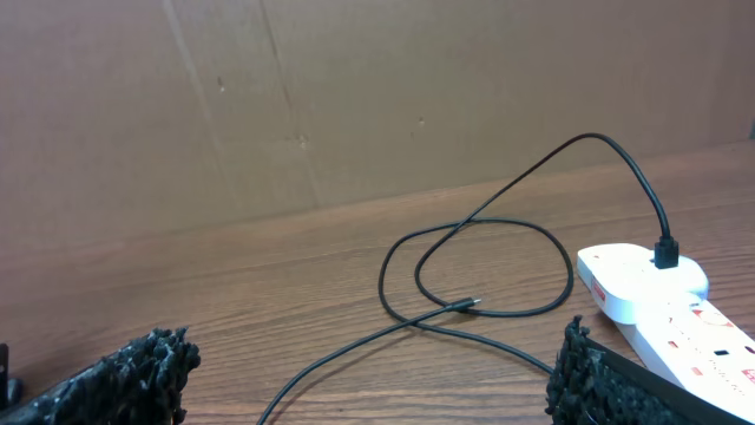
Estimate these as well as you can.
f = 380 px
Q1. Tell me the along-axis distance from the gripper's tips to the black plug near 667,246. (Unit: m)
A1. 0.167 m.

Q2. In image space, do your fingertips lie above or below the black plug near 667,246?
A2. Below.

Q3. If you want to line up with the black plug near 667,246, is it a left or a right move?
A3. Right.

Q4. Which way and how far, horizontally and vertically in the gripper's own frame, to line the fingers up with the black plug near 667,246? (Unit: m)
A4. 0.209 m to the right, 0.065 m down.

